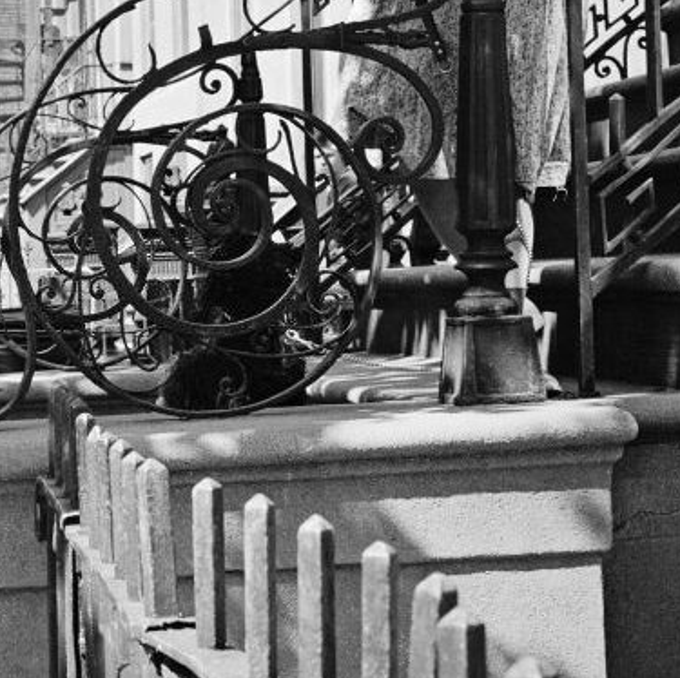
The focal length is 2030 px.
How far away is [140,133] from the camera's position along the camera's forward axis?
5.17m

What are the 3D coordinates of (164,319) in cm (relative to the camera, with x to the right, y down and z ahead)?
(-42, -5, 490)

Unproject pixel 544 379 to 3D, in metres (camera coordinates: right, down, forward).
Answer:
(0.49, 0.10, 4.98)

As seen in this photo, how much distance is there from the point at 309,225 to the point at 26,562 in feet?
3.70

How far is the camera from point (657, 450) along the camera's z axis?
16.0ft

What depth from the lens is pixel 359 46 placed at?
16.8ft

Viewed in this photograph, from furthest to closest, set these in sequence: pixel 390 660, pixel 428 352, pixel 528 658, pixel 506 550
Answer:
pixel 428 352 > pixel 506 550 > pixel 390 660 > pixel 528 658

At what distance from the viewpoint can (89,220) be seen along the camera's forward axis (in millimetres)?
5055

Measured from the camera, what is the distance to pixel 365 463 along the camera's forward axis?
4.49m

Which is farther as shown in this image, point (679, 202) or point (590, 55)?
point (590, 55)

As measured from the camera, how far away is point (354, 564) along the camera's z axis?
4.57 m

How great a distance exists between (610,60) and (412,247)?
1201 millimetres

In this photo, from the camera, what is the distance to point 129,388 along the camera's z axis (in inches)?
241

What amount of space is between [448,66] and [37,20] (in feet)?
66.3

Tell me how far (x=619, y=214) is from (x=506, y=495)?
1.66m

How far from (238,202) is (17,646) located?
1396 millimetres

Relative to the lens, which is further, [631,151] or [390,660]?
[631,151]

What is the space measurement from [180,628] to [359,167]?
8.26 feet

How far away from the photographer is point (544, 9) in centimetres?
548

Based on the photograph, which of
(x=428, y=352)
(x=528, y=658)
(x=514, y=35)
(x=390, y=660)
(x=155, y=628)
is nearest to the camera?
(x=528, y=658)

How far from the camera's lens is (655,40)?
5.45 metres

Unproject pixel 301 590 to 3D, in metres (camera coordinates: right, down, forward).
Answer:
(-0.04, 0.24, 1.99)

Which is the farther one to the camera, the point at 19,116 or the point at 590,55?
the point at 590,55
